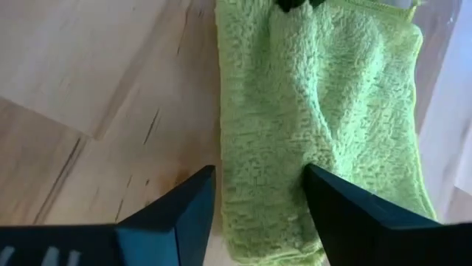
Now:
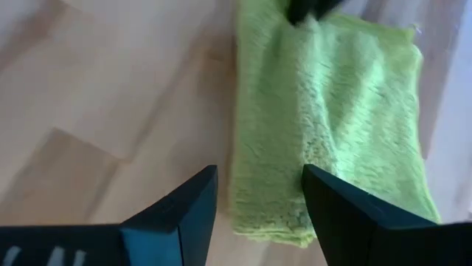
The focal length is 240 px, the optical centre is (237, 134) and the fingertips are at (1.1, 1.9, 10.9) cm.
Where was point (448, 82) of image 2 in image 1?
[446, 57]
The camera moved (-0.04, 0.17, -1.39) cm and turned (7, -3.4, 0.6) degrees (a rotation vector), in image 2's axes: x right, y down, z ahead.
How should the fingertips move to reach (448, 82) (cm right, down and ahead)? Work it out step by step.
In image 1: (446, 57)
Lens distortion: small
Without the rotation = (446, 57) rotated by (-7, 3.4, -0.6) degrees = (464, 83)
Disparity in x = 464 − 448 = 16 px
Pixels from centre = 464 − 237 = 227 px
Depth = (focal length × move right − pixels from centre × move ahead) / disparity = (240 × (-0.04) − 227 × (-1.39)) / 16 = (-9.6 − (-315.53)) / 16 = 305.93 / 16 = 19.1 cm
Right of the camera ≈ 17.1 cm
Down from the camera ≈ -4.2 cm
Offset = (right, down, depth) − fingertips = (17.1, -4.2, 19.1) − (1.1, 1.9, 10.9) = (16.0, -6.1, 8.2) cm
If I closed now, would that point be between the fingertips? no
